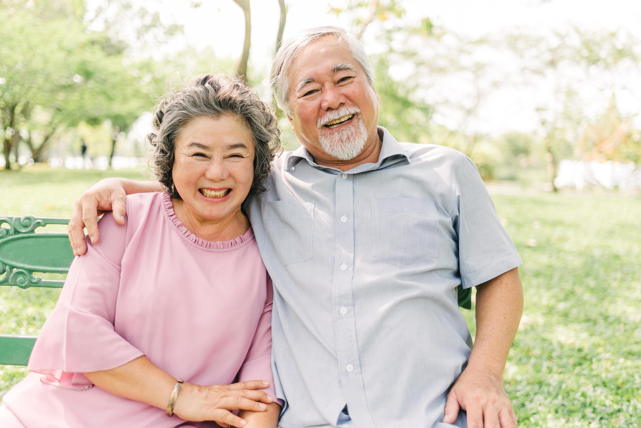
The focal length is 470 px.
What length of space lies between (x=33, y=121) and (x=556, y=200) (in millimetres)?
17498

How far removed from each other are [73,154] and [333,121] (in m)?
41.5

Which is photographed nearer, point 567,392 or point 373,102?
point 373,102

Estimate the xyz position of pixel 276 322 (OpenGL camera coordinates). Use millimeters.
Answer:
(-207, -513, -2219)

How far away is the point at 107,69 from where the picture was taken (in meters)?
16.4

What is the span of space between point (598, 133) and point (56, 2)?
71.1 feet

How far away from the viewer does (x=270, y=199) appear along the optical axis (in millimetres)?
2459

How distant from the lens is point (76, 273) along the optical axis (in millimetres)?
1907

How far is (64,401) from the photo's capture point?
1.89 metres

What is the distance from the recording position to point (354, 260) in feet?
7.07

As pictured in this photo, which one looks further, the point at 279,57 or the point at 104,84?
the point at 104,84

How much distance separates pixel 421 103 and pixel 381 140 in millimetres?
18857

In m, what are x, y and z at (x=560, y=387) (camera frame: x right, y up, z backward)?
(1.69, -1.22, -3.32)

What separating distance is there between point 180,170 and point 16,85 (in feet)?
32.3

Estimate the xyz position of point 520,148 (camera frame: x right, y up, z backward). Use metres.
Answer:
(20.49, 6.67, -48.22)

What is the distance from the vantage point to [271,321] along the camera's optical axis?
227 centimetres

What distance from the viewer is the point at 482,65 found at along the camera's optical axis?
24328mm

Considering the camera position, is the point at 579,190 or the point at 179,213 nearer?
the point at 179,213

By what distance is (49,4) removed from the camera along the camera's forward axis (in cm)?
1111

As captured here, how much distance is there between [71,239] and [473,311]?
422 cm

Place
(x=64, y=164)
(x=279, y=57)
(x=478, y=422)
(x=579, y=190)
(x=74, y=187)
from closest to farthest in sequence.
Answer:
(x=478, y=422) → (x=279, y=57) → (x=74, y=187) → (x=64, y=164) → (x=579, y=190)

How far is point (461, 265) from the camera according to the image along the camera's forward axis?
7.25 ft

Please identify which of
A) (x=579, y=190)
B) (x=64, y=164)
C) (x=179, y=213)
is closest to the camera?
(x=179, y=213)
